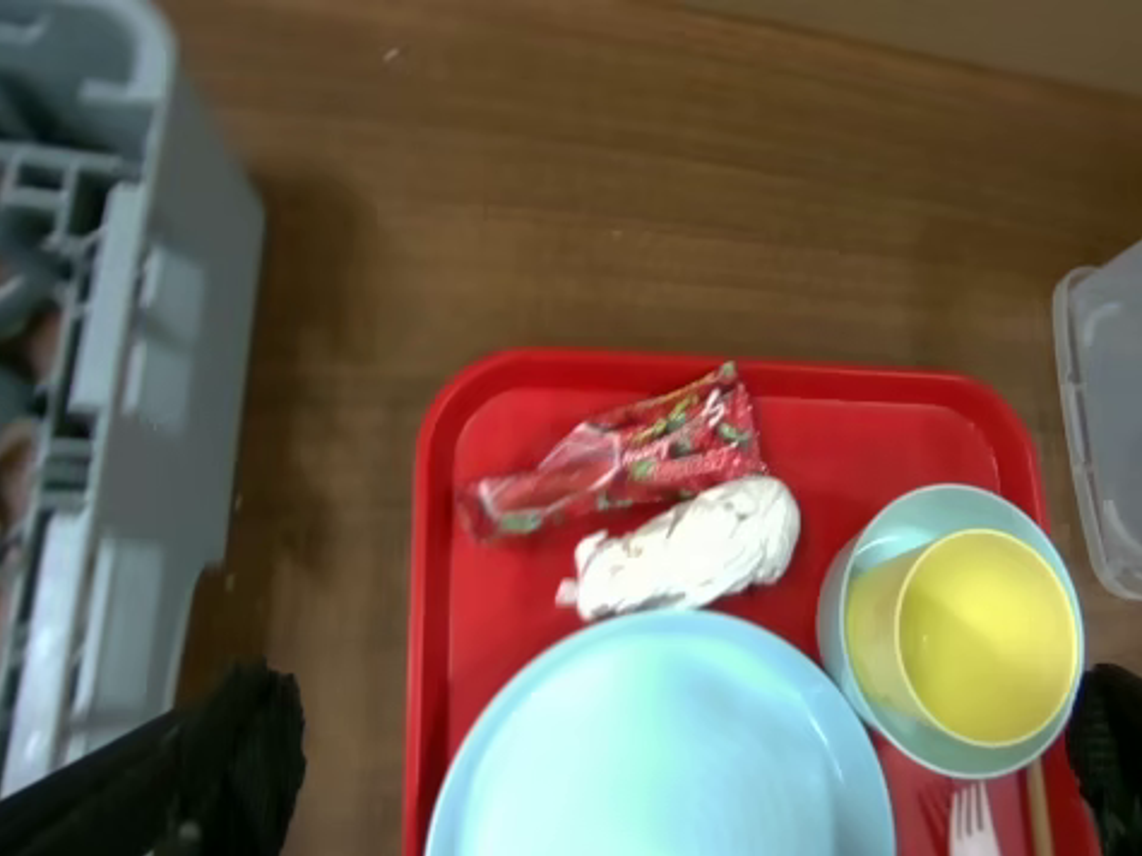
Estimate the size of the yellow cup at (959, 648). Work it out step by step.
Actual size ≈ 8.4 cm
Edge pixels: (860, 688), (1070, 604)
Size in pixels = √((1070 - 860)² + (688 - 604)²) = 226 px
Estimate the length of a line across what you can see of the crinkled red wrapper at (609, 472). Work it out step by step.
Actual size ≈ 13.2 cm
Edge pixels: (471, 528), (752, 415)
Size in pixels = √((752 - 471)² + (528 - 415)²) = 303 px
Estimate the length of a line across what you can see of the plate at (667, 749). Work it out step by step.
Actual size ≈ 16.0 cm
Edge pixels: (467, 738), (866, 738)
Size in pixels = 866 - 467 = 399 px
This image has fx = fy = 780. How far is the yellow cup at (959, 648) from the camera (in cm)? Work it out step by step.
Distance from the camera = focal length × actual size / size in pixels = 780 × 8.4 / 226 = 29.0 cm
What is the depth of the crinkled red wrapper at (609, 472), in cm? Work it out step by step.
Distance from the camera = focal length × actual size / size in pixels = 780 × 13.2 / 303 = 34.0 cm
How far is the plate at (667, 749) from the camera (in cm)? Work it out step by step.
Distance from the camera = focal length × actual size / size in pixels = 780 × 16.0 / 399 = 31.3 cm
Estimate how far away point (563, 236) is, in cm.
36.8
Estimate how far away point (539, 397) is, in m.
0.34
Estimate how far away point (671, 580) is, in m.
0.32
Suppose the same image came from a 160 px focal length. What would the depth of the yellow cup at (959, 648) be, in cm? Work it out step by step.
Distance from the camera = focal length × actual size / size in pixels = 160 × 8.4 / 226 = 5.9 cm
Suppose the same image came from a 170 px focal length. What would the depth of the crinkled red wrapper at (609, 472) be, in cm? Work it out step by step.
Distance from the camera = focal length × actual size / size in pixels = 170 × 13.2 / 303 = 7.4 cm
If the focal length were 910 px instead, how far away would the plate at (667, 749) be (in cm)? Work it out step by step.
Distance from the camera = focal length × actual size / size in pixels = 910 × 16.0 / 399 = 36.5 cm
